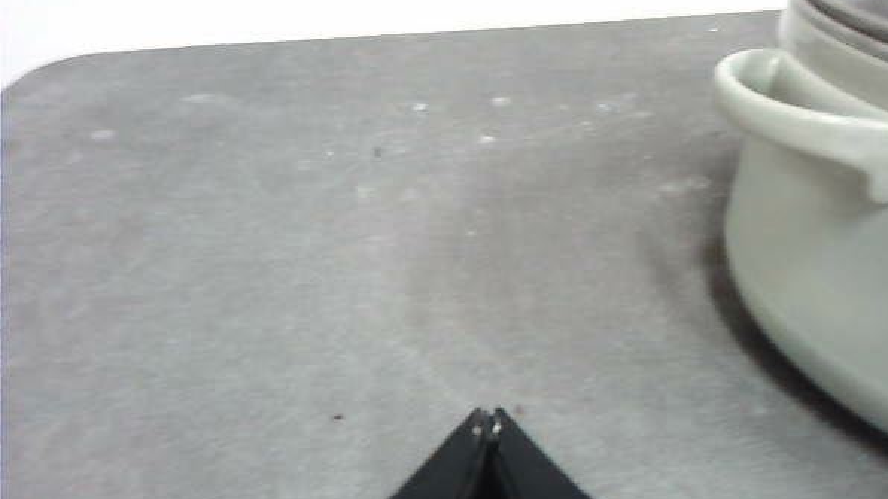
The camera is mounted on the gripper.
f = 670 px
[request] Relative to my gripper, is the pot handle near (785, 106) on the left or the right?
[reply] Right.
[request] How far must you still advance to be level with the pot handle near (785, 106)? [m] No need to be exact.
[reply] Around 0.09 metres.
